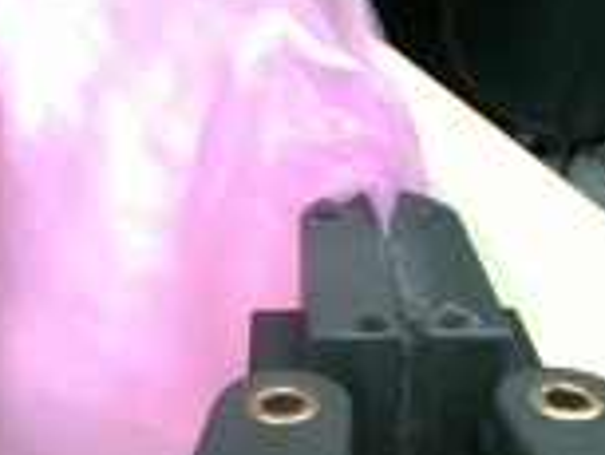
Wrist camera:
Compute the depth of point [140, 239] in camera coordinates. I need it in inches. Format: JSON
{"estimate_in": 5.6}
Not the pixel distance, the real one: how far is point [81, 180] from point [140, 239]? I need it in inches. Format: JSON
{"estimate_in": 0.6}
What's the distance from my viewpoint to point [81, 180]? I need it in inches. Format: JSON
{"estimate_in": 5.7}
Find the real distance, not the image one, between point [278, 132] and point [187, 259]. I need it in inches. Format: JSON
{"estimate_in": 1.0}
